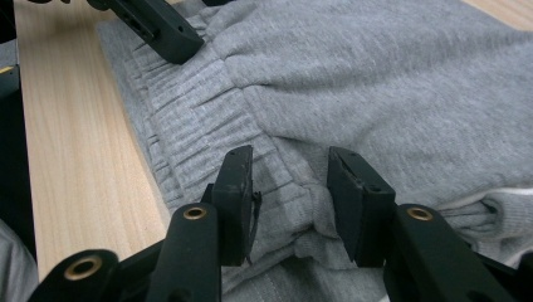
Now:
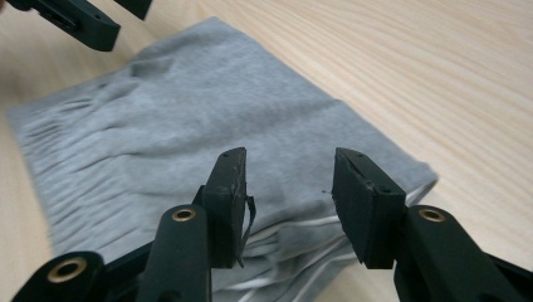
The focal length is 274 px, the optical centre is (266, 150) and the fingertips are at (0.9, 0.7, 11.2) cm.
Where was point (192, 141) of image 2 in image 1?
[341, 73]
